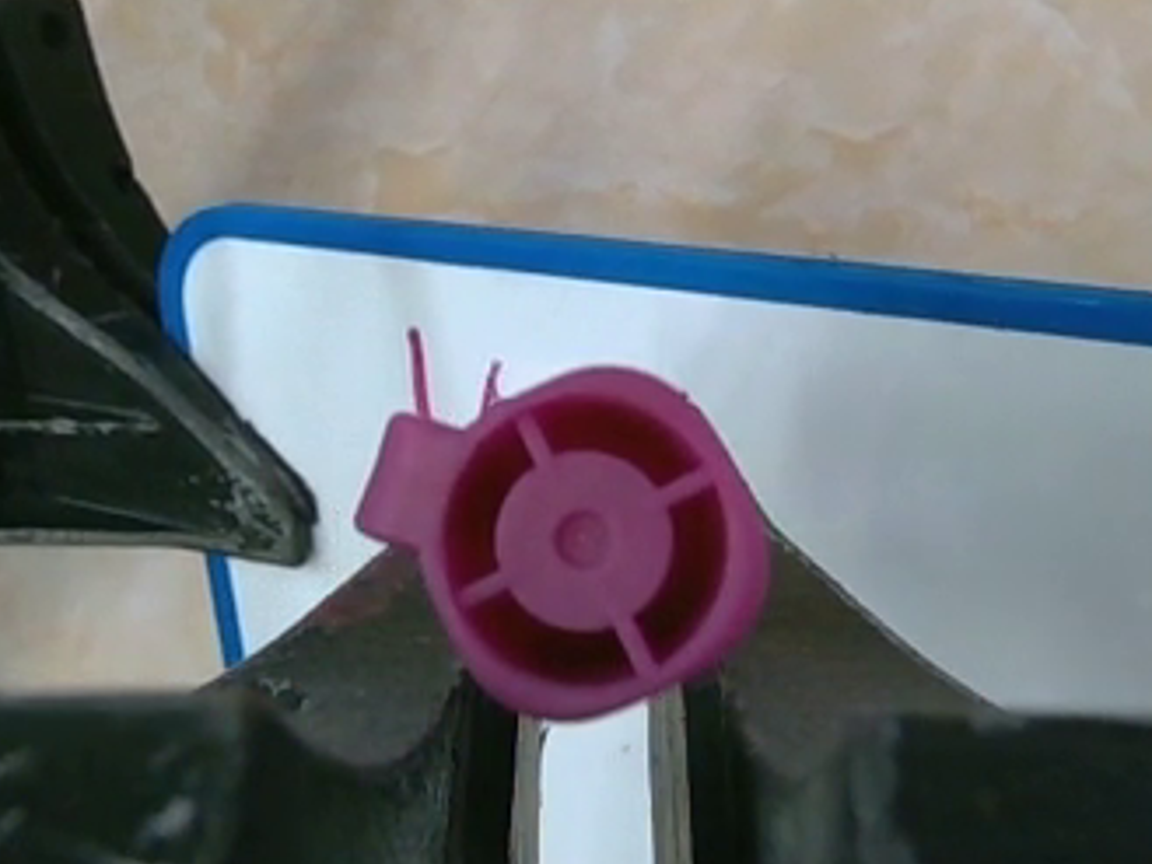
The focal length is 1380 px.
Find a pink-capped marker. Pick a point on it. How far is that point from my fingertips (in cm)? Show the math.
Where the fingertips would meet: at (609, 432), depth ≈ 14.9 cm
Pink-capped marker: at (586, 529), depth ≈ 7.6 cm
Ahead = object depth - fingertip depth = 7.6 - 14.9 = -7.3 cm
Right of the fingertips ≈ 0.0 cm
Down from the fingertips ≈ -0.4 cm
Total distance = √(ahead² + right² + down²) = √((-7.3)² + 0.0² + (-0.4)²) = 7.3 cm
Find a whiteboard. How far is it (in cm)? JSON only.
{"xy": [1146, 505], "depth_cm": 17.1}
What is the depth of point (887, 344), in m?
0.181
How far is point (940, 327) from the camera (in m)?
0.175
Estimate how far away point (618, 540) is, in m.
0.076
